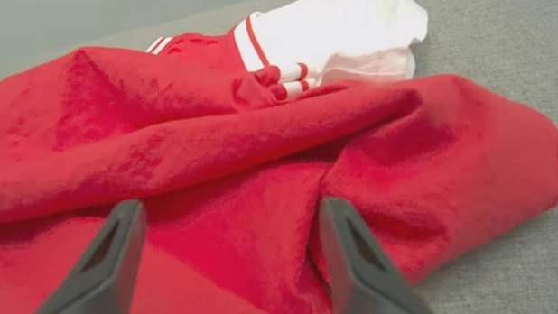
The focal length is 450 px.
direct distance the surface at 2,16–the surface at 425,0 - 81 cm.
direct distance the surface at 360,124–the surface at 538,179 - 6 cm.
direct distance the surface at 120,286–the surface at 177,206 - 12 cm.
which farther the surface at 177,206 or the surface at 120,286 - The surface at 177,206.
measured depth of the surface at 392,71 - 22 cm.
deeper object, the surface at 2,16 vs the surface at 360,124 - The surface at 2,16.
